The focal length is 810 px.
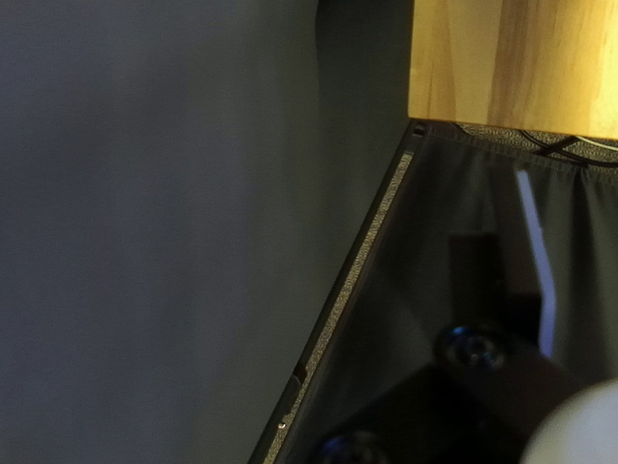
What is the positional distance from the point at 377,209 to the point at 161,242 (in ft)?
1.603

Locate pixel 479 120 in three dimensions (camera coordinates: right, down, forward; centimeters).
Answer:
(11.4, -7.4, 52.0)

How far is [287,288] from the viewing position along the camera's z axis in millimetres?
691

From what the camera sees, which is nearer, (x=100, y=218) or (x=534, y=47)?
(x=100, y=218)

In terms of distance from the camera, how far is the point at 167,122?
0.456 m

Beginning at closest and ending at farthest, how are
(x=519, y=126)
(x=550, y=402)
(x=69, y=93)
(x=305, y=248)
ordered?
(x=550, y=402)
(x=69, y=93)
(x=519, y=126)
(x=305, y=248)

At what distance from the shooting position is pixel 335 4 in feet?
2.248

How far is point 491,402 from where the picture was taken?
0.307 ft

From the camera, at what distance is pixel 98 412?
442 millimetres

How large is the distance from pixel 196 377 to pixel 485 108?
26.1cm

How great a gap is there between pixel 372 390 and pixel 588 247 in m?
0.434

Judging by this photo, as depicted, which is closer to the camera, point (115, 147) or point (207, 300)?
point (115, 147)

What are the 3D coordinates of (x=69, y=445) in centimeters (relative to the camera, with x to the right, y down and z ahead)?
(-11.6, 10.5, 42.3)

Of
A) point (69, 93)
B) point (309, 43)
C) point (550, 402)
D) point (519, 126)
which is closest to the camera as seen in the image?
point (550, 402)

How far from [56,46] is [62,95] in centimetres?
2.2

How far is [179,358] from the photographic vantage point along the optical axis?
51.8 cm

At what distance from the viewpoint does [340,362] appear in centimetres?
73.6

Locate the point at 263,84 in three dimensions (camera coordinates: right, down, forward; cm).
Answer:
(-3.0, -10.4, 56.8)

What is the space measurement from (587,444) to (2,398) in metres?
0.339

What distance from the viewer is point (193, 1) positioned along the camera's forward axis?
0.460 m

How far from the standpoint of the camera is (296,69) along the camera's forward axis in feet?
2.049

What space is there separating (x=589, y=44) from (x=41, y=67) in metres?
0.317

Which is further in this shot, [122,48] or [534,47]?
[534,47]
